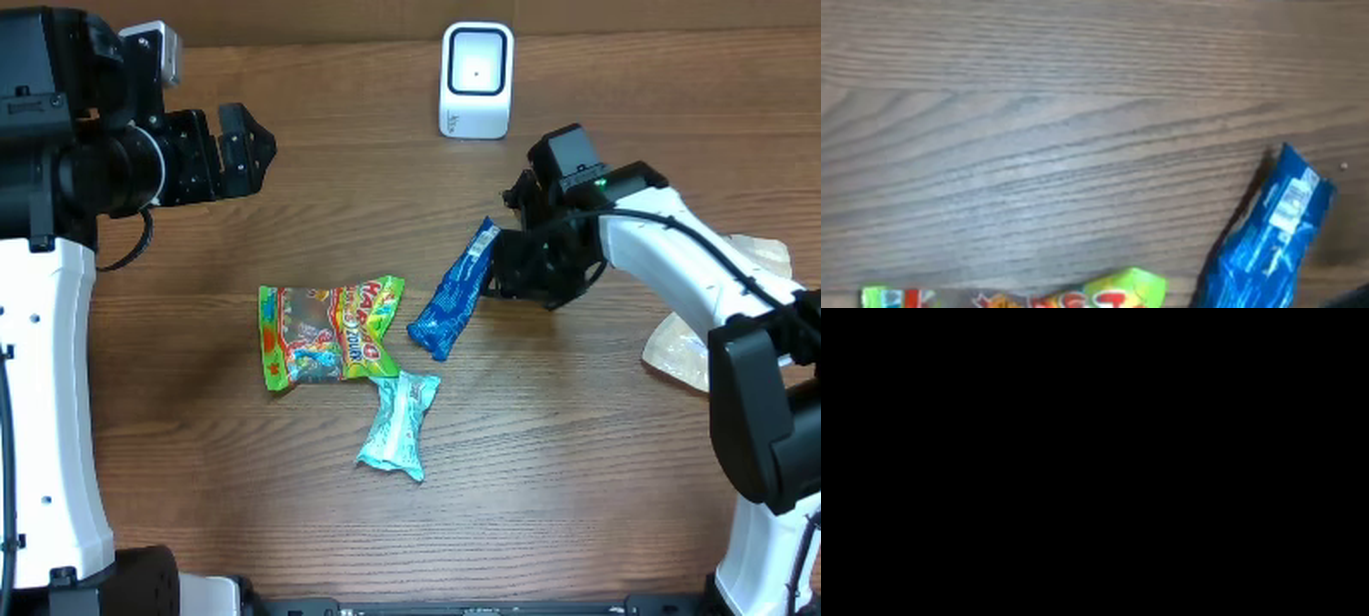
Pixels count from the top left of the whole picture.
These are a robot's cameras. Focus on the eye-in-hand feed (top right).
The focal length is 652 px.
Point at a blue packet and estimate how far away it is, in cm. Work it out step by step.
Location: (1249, 303)
Endpoints: (1206, 263), (1292, 300)
Size in the image = √((1292 − 1206)² + (300 − 263)²) = 94 px
True size ≈ 6.0 cm
Distance from the camera = focal length × true size ÷ size in the image = 652 × 6.0 ÷ 94 = 41.6 cm
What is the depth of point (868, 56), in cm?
40.9
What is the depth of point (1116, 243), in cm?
43.3
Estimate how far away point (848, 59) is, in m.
0.405
